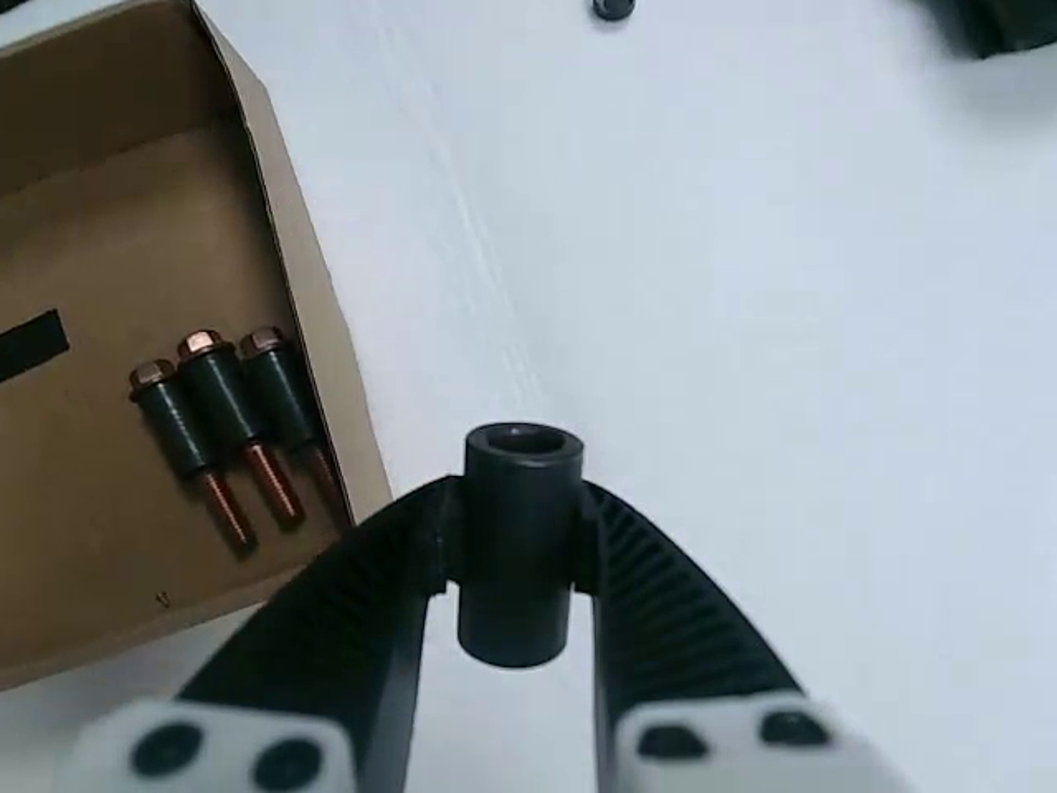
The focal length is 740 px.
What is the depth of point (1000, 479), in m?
0.248
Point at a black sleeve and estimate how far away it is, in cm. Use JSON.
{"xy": [521, 570], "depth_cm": 12.8}
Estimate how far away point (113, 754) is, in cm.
7.1
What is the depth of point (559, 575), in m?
0.131
